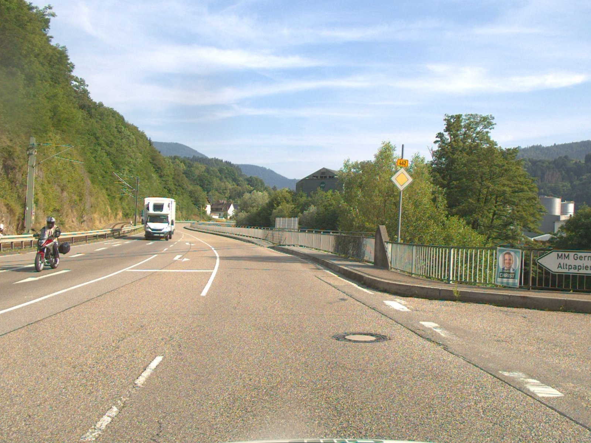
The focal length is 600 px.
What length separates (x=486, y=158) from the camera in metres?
75.9

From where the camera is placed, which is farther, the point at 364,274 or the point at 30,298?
the point at 364,274

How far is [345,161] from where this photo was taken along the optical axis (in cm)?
2803

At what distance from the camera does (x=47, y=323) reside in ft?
31.4

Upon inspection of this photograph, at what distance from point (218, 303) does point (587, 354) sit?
23.9 ft

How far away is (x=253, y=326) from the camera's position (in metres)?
9.46

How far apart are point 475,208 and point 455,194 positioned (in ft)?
22.5

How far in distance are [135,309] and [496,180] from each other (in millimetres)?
72196

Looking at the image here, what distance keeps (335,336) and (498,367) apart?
2624mm

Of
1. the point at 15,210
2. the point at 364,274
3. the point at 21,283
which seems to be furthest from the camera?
the point at 15,210

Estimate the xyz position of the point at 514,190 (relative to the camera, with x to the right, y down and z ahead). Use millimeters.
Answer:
(27208, -3710, 73549)

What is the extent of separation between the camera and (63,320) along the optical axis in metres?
10.0

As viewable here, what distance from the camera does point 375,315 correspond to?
10.9 m

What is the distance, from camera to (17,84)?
59.5 meters

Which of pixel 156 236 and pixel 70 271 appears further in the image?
pixel 156 236

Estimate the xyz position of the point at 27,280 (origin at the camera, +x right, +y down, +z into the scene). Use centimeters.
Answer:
(-762, 160, 1708)

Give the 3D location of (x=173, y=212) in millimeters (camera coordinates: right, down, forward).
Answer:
(-11339, -832, 55433)

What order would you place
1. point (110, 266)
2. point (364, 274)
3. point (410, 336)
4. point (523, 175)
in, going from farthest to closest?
1. point (523, 175)
2. point (110, 266)
3. point (364, 274)
4. point (410, 336)

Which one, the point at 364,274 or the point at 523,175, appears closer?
the point at 364,274

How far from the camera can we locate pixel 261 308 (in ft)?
37.8

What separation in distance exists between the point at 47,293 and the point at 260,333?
712 centimetres

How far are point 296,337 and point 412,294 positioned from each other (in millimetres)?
6346

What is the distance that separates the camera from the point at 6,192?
4748 centimetres
